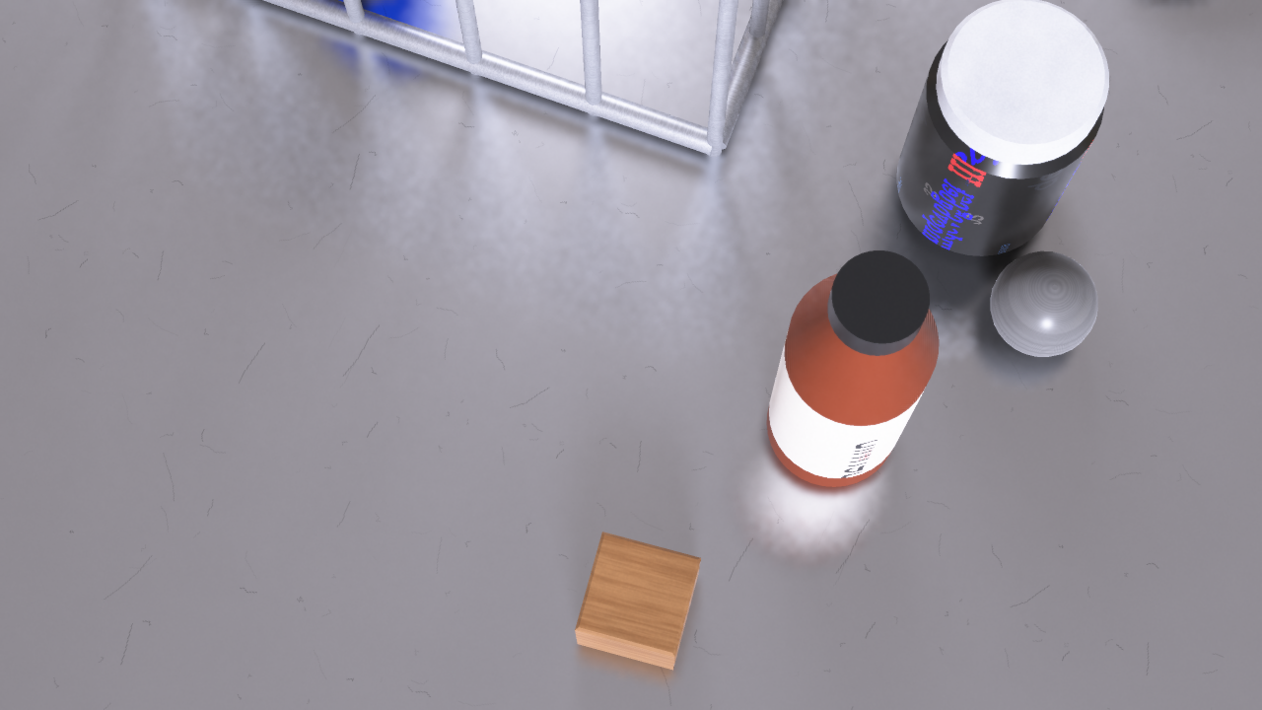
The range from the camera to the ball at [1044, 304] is 0.715 m.
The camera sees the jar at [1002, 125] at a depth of 0.662 m.
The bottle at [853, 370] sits 0.616 m from the camera.
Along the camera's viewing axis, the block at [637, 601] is 0.686 m out.
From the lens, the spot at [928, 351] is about 0.627 m away.
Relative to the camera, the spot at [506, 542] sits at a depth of 0.729 m.
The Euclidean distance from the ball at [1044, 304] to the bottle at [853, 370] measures 0.131 m.
